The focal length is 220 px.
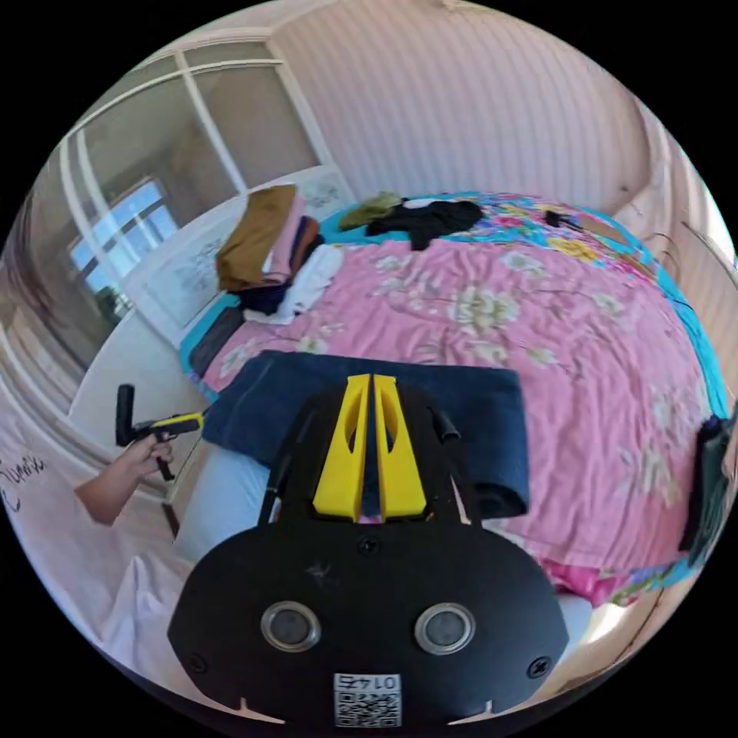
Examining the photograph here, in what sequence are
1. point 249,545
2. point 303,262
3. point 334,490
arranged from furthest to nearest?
point 303,262 > point 334,490 > point 249,545

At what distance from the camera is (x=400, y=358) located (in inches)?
14.63

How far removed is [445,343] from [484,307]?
0.128 meters

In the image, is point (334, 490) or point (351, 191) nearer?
point (334, 490)

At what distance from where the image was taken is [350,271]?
1.997 feet

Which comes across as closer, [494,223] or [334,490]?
[334,490]

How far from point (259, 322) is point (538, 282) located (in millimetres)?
741

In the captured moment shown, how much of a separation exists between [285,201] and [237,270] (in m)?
0.211

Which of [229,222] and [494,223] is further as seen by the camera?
[229,222]

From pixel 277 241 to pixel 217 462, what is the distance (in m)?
0.484

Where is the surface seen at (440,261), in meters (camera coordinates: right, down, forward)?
(0.186, -0.305, 0.503)

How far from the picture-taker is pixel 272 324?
562 millimetres

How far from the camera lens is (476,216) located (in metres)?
0.670

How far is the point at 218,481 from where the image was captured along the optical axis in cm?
29.6

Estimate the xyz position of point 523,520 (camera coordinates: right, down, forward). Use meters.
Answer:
(0.169, 0.156, 0.172)

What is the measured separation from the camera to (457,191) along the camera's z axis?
41.44 inches

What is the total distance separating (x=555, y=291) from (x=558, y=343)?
0.162m

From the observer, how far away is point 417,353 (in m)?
0.362

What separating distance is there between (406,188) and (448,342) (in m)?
1.572

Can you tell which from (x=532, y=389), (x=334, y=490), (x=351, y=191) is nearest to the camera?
(x=334, y=490)

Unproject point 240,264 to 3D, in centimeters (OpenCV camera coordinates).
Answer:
(-30.0, -26.3, 40.6)

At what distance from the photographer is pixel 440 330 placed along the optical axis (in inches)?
14.77

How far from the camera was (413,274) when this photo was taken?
20.17 inches
